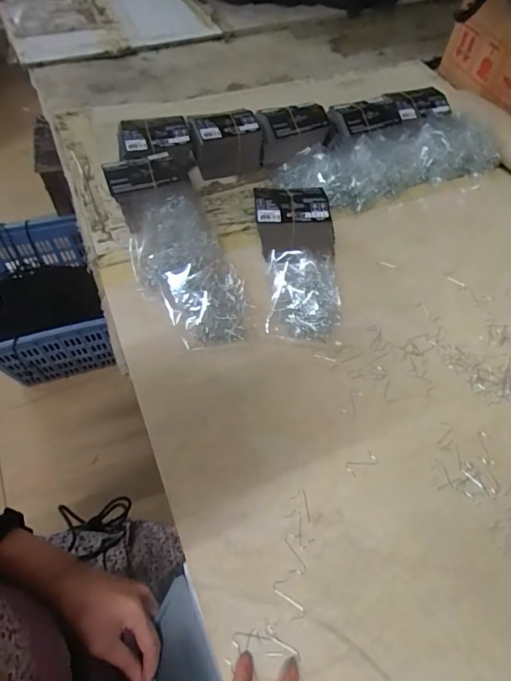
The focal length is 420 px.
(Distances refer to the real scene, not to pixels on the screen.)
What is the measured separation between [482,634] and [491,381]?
10.32 inches

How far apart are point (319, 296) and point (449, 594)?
0.342 m

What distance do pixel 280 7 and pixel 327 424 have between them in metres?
1.051

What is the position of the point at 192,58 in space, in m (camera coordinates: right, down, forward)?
(-0.134, -0.597, 0.899)

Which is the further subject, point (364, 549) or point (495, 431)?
point (495, 431)

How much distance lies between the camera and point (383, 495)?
43.3cm

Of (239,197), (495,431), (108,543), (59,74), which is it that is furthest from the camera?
(59,74)

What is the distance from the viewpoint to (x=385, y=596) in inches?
15.26

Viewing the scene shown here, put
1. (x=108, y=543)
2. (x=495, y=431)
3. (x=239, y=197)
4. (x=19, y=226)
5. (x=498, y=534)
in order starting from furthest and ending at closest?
(x=19, y=226)
(x=239, y=197)
(x=108, y=543)
(x=495, y=431)
(x=498, y=534)

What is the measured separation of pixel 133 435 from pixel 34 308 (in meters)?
0.514

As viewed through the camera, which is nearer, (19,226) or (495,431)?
(495,431)

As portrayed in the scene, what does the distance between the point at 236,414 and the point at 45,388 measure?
92.7cm

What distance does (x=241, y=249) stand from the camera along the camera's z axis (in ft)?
1.954

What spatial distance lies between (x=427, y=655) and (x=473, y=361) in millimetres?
315

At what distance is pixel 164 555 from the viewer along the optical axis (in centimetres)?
55.9

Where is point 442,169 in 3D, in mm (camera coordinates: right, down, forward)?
(304, -278, 686)

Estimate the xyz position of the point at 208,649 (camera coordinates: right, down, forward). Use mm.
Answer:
(-41, 270, 371)

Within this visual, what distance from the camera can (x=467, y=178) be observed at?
70.4cm

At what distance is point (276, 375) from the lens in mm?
504

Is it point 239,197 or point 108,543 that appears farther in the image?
point 239,197

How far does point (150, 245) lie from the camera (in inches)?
21.34

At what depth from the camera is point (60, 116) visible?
0.741 m

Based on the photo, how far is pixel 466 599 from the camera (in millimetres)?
390
